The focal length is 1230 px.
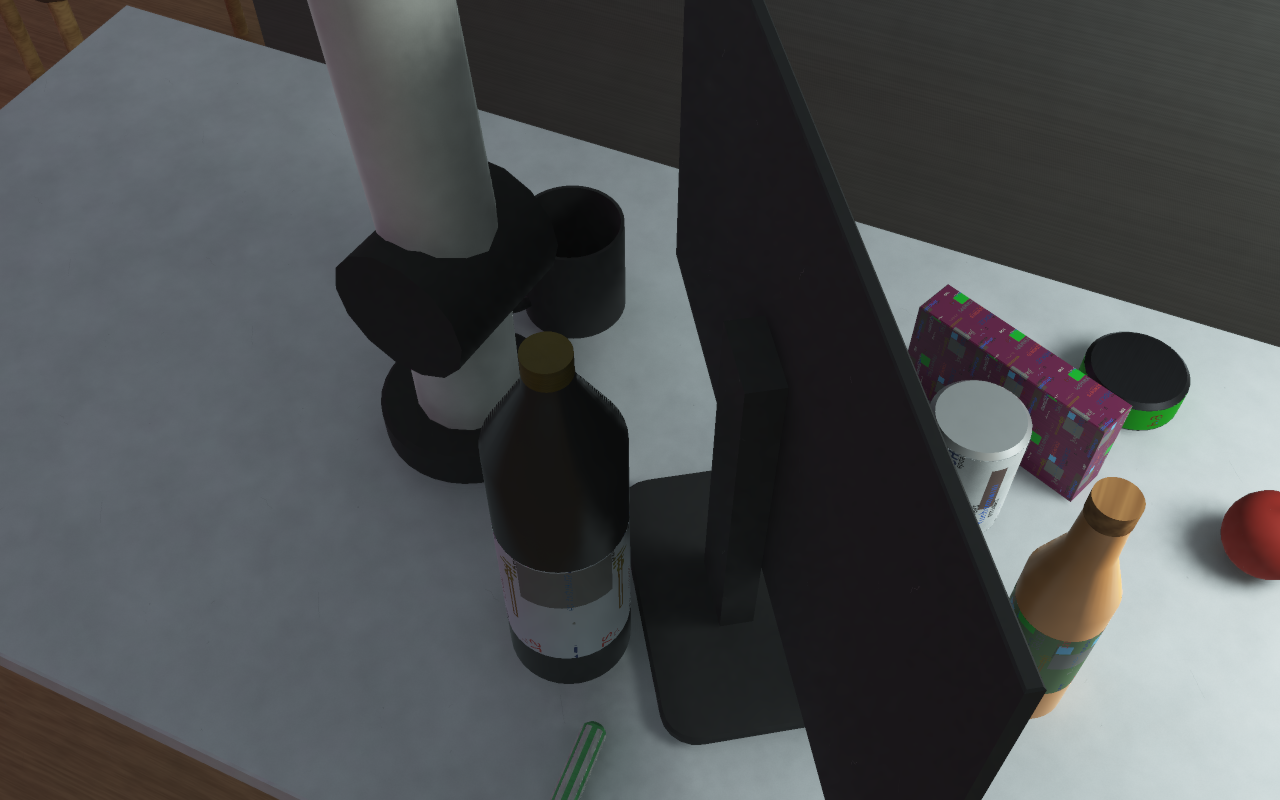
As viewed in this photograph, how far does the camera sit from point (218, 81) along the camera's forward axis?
130.2 centimetres

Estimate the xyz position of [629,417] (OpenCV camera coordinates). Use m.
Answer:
(-0.009, 0.015, 1.024)

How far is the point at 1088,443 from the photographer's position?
91.8cm

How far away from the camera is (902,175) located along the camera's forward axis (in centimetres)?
137.1

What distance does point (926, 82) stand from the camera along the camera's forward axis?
4.169 feet

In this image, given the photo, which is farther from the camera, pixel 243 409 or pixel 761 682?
pixel 243 409

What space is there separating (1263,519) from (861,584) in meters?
0.457

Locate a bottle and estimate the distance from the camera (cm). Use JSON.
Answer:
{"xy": [1076, 586], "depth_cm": 73.8}

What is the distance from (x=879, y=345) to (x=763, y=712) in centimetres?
41.3

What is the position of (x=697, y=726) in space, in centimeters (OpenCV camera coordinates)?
(3.9, 22.4, 84.5)

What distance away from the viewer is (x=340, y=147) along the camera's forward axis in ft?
4.055

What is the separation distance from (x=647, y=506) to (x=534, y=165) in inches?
16.73

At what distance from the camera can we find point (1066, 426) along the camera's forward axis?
0.926 meters

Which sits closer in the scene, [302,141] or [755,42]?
[755,42]

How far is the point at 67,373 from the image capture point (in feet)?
3.454

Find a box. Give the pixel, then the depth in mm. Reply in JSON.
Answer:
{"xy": [1029, 372], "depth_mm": 934}

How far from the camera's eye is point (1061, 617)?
752mm

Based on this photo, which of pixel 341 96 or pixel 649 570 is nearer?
pixel 341 96

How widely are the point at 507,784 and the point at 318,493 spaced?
289mm
